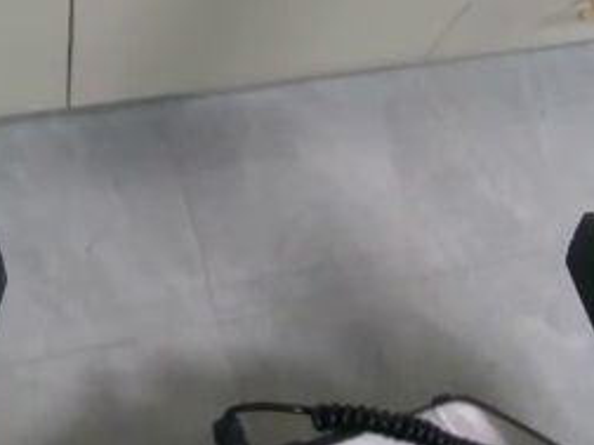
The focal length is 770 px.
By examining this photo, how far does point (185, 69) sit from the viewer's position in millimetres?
743

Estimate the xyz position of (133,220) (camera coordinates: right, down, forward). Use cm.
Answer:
(-18.2, -0.2, 84.6)

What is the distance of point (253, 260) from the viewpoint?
877 millimetres

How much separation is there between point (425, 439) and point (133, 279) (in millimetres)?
375

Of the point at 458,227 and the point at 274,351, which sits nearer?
the point at 274,351

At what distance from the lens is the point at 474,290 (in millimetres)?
956

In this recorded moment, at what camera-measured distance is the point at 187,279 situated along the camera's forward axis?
33.27 inches

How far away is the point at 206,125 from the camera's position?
2.989ft

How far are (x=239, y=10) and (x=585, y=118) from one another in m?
0.63

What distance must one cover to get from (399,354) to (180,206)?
0.995 ft

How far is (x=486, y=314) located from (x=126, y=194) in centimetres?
45.3

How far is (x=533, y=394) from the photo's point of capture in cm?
93.1

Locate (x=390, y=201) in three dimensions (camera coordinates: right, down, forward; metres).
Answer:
(0.112, -0.024, 0.961)

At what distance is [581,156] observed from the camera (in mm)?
1087

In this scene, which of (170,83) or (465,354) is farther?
(465,354)

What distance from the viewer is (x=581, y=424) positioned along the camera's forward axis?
0.94 m

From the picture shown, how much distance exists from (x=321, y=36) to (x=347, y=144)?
0.21 meters

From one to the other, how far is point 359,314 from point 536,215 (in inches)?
11.54

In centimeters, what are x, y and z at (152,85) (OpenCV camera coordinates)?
(-14.1, -13.1, 74.9)

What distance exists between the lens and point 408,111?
1.02 meters
